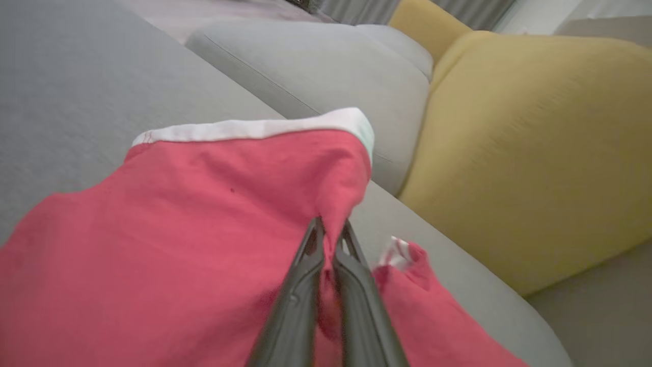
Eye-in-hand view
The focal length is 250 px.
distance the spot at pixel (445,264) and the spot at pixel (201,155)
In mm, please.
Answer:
294 millimetres
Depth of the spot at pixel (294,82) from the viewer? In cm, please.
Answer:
50.5 centimetres
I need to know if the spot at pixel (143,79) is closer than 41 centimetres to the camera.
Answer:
yes
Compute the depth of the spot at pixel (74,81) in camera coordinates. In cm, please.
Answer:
20.7 centimetres
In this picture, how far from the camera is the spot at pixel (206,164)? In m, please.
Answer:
0.141 metres
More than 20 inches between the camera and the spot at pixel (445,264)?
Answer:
no
